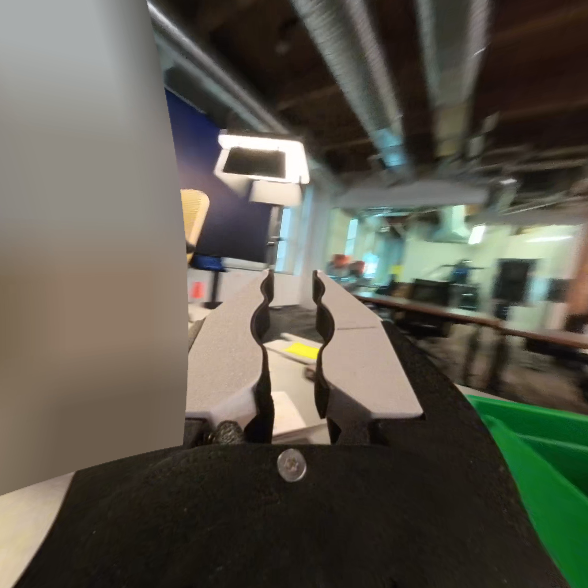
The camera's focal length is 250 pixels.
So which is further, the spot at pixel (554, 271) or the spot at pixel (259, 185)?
spot at pixel (554, 271)

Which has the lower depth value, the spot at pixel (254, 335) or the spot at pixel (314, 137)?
spot at pixel (254, 335)

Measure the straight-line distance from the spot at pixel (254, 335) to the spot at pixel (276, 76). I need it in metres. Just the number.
4.3

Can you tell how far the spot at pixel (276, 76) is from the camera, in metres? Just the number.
3.2

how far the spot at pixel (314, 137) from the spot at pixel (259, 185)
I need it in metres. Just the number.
4.2

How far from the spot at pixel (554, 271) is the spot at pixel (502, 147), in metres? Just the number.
2.7

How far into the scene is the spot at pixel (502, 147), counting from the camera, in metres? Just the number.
3.8

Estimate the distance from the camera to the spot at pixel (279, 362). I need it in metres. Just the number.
0.5

